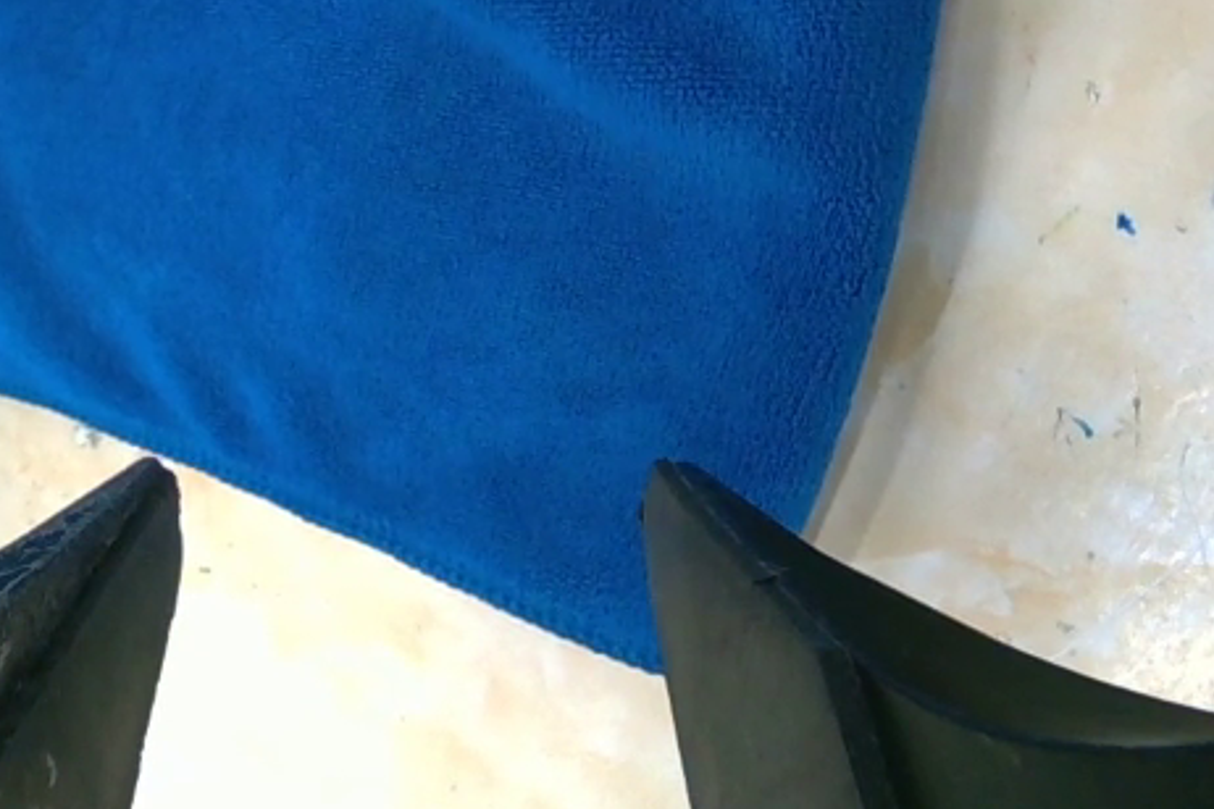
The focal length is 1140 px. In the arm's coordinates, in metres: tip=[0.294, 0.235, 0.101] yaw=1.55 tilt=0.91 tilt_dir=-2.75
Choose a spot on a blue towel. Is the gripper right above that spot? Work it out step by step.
Blue towel: at (335, 130)
Where the gripper would land: (599, 416)
Gap right in the image ≈ -0.057 m
Gap up in the image ≈ 0.056 m
Image right, in the arm's axes = (cos(yaw), sin(yaw)) = (cos(1.55), sin(1.55)) = (0.021, 1.000)
Image up, in the arm's axes = (-sin(yaw), cos(yaw)) = (-1.000, 0.021)
Move = gap right * image right + gap up * image up = -0.057 * (0.021, 1.000) + 0.056 * (-1.000, 0.021) = (-0.057, -0.056) m
Goal = tip + move = (0.294, 0.235) + (-0.057, -0.056) = (0.237, 0.179) m
Length of the move = sqrt((-0.057)^2 + (-0.056)^2) = 0.080 m
Lined up (within 0.02 m)? 0.080 >= 0.02, so no
